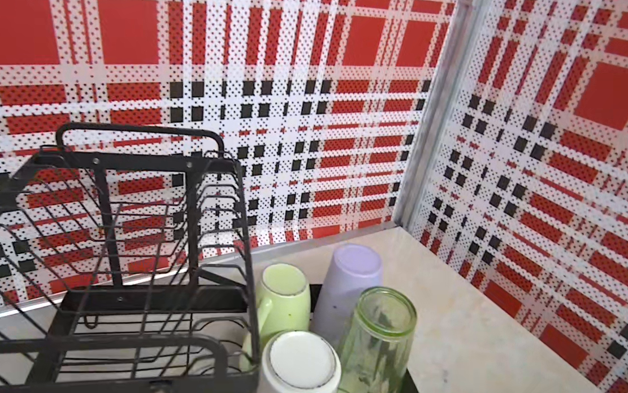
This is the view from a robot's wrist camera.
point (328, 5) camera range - 59 cm
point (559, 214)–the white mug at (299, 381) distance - 52 cm
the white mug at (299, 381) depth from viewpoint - 36 cm
